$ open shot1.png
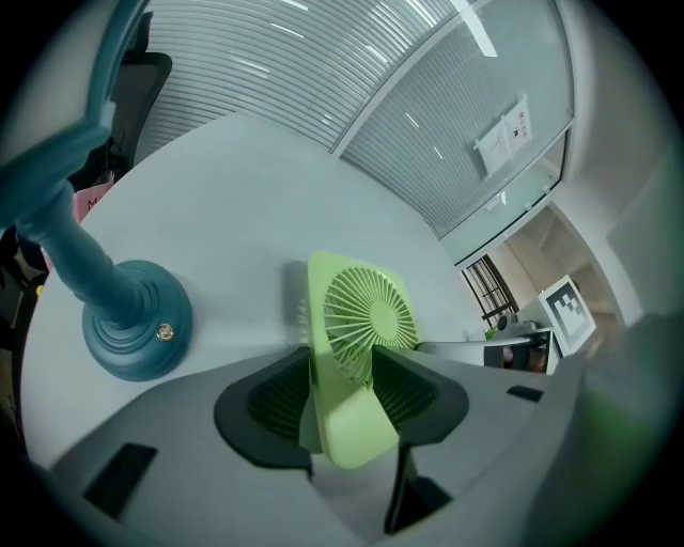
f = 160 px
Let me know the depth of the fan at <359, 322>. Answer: 11.4cm
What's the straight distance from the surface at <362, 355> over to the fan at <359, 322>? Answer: 2.4cm
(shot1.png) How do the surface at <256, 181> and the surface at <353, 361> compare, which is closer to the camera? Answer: the surface at <353, 361>
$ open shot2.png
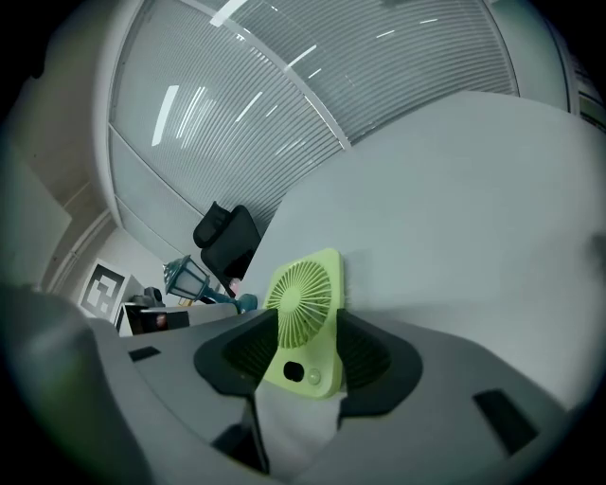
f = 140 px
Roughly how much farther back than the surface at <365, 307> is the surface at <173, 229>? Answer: 108.2cm
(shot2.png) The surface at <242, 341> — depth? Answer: 6.4cm
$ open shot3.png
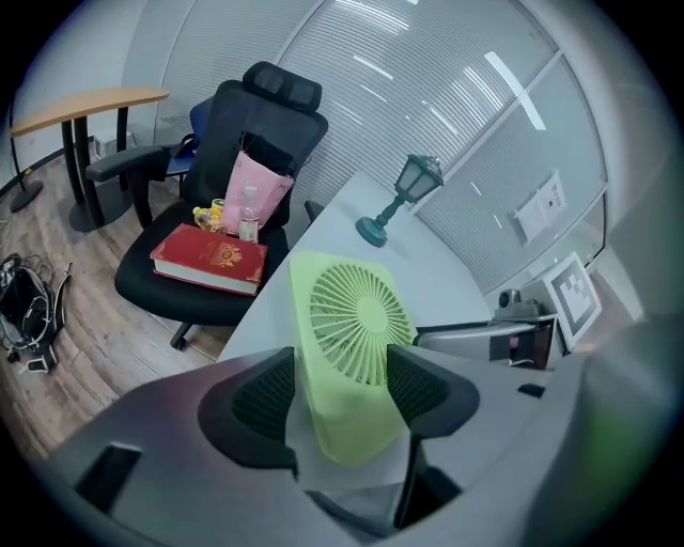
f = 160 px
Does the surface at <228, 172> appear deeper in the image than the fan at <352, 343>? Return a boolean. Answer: true
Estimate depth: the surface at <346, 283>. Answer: 14.2cm
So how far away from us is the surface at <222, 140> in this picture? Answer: 42.5cm
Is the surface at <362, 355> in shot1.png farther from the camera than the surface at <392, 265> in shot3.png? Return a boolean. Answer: false
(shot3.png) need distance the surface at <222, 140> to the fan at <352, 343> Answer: 77.8cm
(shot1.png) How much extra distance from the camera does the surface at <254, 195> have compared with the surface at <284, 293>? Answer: 4.5cm
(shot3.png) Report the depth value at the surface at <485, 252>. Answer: 95.7cm
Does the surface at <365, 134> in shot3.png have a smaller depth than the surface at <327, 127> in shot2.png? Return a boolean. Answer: false
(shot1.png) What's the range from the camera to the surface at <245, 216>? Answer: 15.8cm
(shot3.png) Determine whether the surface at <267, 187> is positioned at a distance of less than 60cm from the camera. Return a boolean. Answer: true
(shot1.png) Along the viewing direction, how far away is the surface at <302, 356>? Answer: 8.3cm
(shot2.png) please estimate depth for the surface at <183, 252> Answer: 154.9cm
